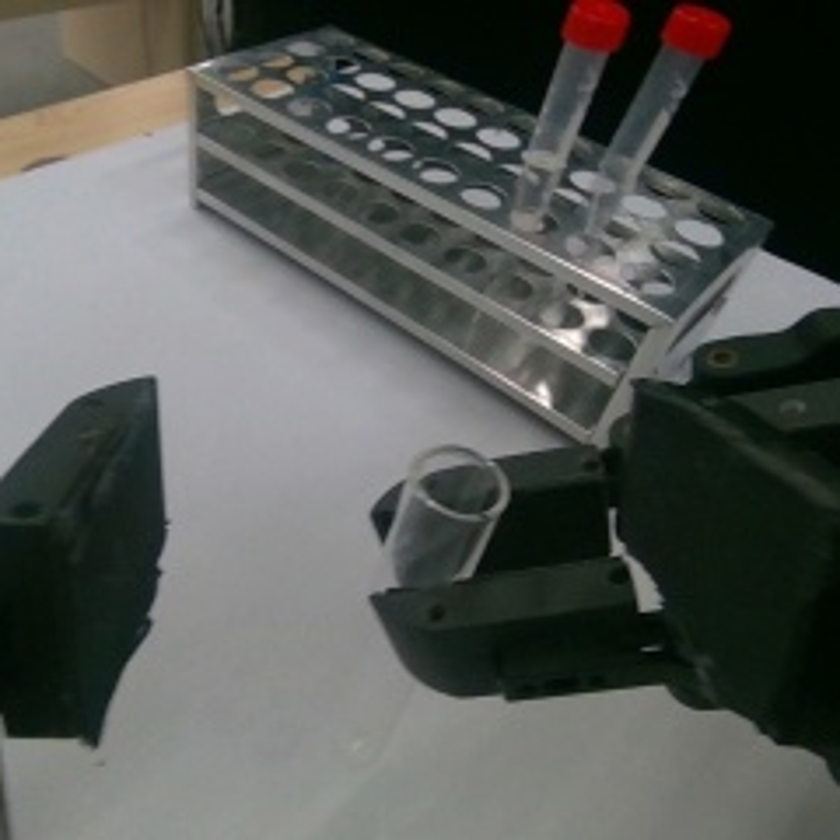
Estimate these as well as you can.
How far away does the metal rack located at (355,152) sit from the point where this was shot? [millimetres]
Roughly 311 millimetres from the viewpoint.

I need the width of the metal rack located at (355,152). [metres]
0.114 metres, roughly.

